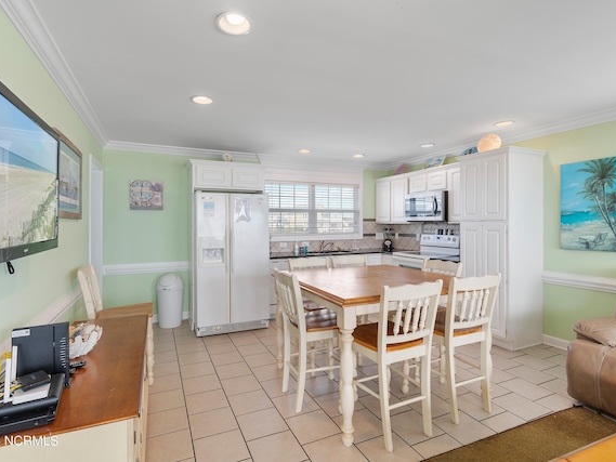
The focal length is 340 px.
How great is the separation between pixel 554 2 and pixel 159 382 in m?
3.72

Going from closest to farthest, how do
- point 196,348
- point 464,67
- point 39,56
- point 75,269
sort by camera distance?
point 39,56
point 464,67
point 75,269
point 196,348

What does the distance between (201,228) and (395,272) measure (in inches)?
92.6

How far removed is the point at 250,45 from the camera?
6.64ft

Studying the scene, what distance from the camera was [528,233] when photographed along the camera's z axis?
12.0 ft

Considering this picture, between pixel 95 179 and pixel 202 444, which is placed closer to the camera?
pixel 202 444

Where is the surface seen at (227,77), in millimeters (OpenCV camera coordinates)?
(-582, -1116, 2448)

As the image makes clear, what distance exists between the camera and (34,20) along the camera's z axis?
173 cm

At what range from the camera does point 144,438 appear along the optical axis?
2.05m

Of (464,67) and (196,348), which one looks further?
(196,348)

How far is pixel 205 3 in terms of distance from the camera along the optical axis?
5.38 feet

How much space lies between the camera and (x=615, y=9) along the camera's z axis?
169 centimetres

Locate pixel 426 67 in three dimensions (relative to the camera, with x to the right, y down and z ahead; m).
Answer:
(0.81, -1.12, 2.31)

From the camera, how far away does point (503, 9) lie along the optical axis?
5.54 ft

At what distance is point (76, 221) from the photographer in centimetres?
297

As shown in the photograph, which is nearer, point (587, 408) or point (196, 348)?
point (587, 408)

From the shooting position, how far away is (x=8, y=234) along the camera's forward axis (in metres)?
1.32

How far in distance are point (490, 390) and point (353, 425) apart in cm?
124

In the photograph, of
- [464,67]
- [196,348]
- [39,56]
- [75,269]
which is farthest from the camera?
[196,348]

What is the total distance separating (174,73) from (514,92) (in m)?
2.64

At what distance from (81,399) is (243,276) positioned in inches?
120

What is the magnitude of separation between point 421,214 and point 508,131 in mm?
1523

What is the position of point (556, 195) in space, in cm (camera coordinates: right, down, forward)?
(268, -39, 364)
